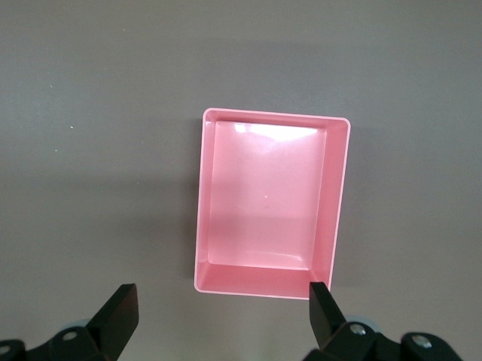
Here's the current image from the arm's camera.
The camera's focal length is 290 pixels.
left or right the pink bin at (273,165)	right
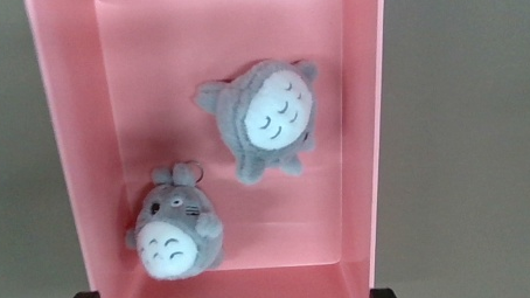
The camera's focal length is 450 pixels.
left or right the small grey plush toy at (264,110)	right
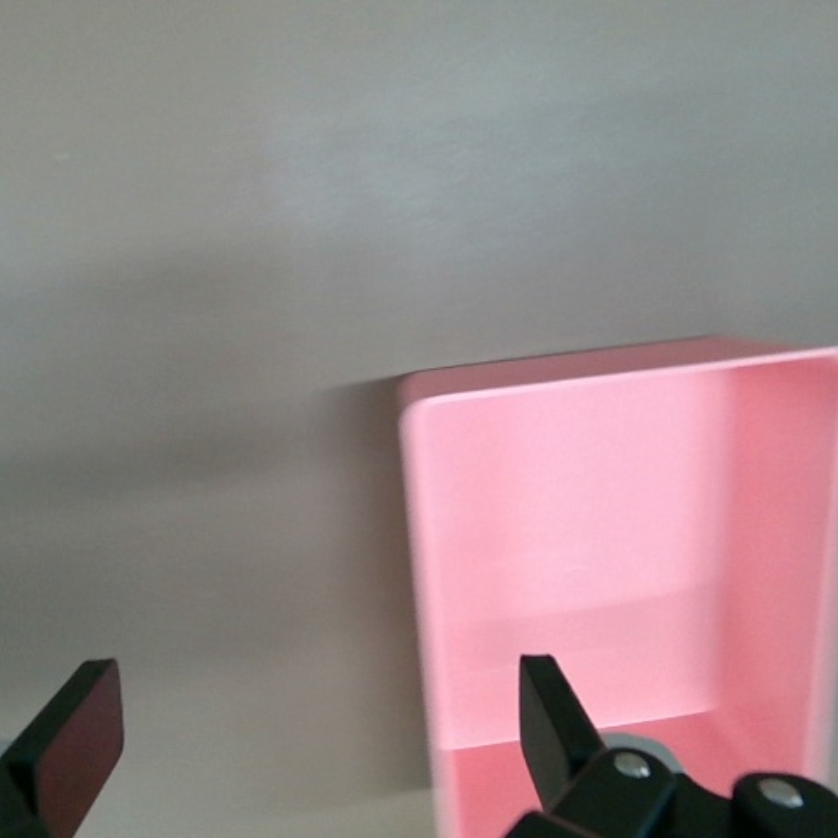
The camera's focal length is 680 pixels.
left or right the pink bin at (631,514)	right
